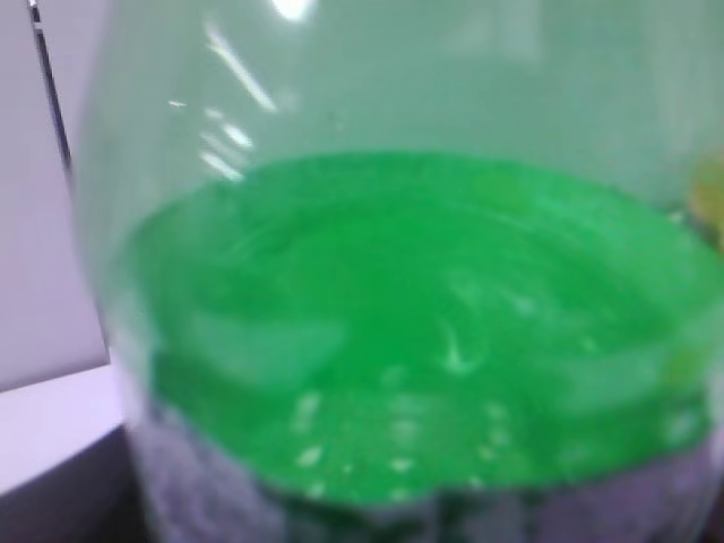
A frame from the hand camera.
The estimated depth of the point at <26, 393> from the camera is 21.7cm.
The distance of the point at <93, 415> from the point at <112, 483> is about 15.4cm.
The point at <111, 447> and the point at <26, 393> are 16.3cm apart.
